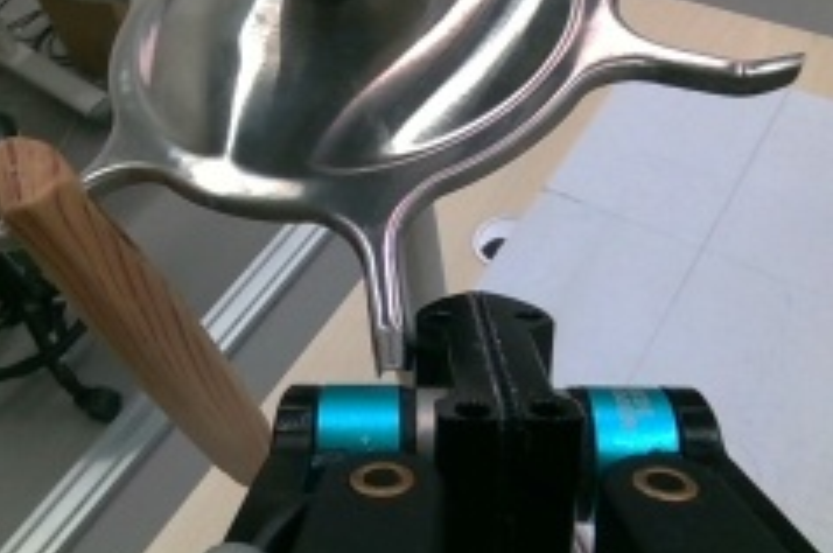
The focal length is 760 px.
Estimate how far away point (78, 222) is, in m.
0.11
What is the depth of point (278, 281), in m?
1.39
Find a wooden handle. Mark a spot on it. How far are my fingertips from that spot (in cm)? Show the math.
Where the fingertips would meet: at (467, 371), depth ≈ 11.4 cm
Wooden handle: at (124, 313), depth ≈ 12.7 cm
Ahead = object depth − fingertip depth = 12.7 − 11.4 = 1.3 cm
Right of the fingertips ≈ -5.6 cm
Down from the fingertips ≈ -0.9 cm
Straight-line distance = √(ahead² + right² + down²) = √(1.3² + (-5.6)² + (-0.9)²) = 5.8 cm
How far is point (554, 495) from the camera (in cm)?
8.3
